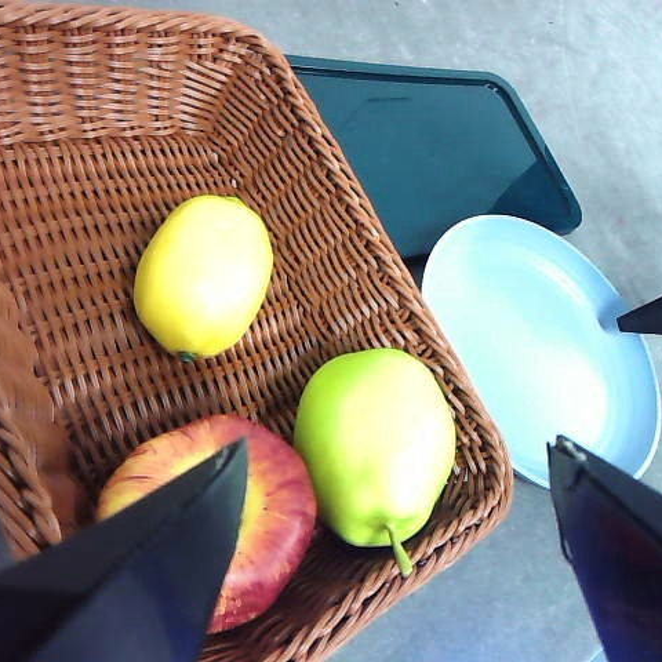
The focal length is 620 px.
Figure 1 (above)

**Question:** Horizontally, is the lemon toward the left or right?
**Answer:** Left

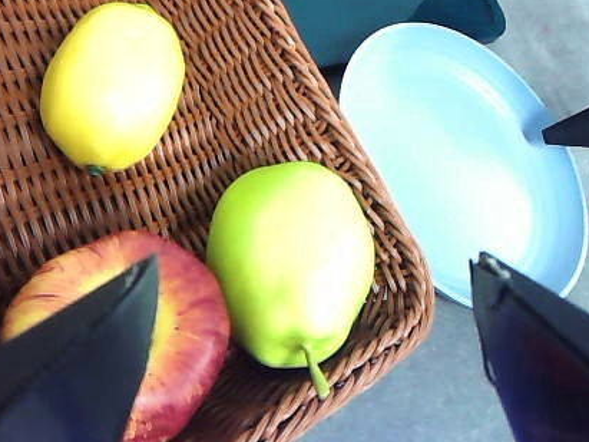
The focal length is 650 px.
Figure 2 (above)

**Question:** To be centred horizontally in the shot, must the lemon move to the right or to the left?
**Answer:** Right

